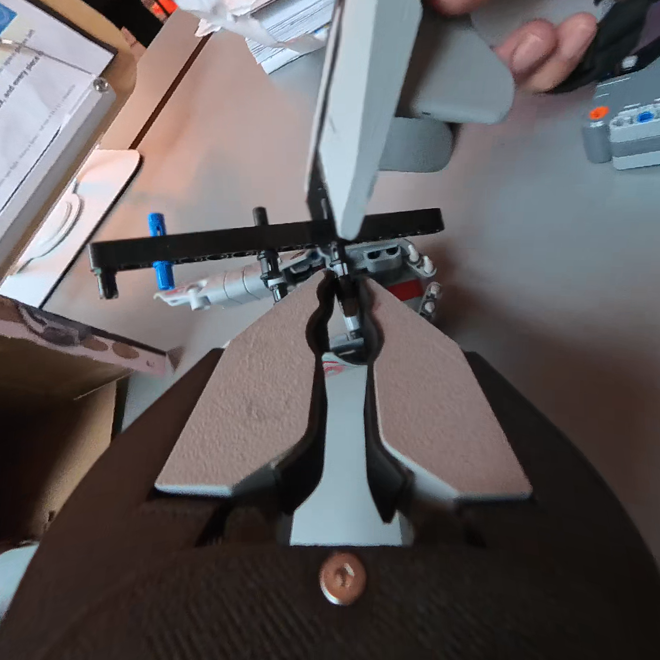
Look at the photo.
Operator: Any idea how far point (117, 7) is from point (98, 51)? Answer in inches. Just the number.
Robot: 81.4
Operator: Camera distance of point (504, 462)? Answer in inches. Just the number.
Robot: 2.7
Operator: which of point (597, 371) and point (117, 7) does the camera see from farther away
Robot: point (117, 7)
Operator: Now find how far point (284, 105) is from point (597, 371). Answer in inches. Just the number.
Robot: 12.2
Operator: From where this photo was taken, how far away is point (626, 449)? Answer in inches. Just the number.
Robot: 5.0
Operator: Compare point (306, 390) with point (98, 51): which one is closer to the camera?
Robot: point (306, 390)
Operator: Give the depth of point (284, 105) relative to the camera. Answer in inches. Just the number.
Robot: 12.6
